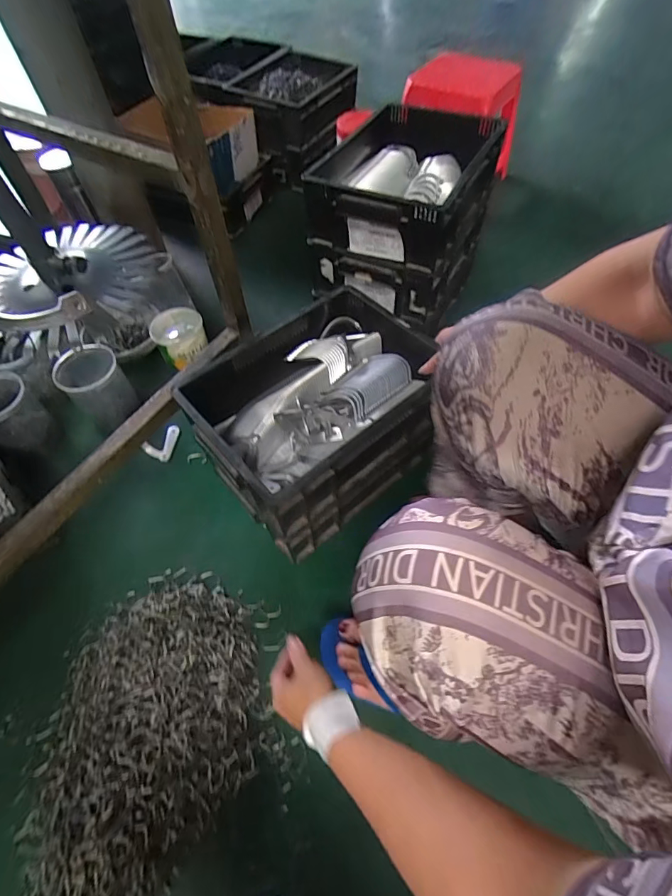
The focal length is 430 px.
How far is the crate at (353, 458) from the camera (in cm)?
65.0
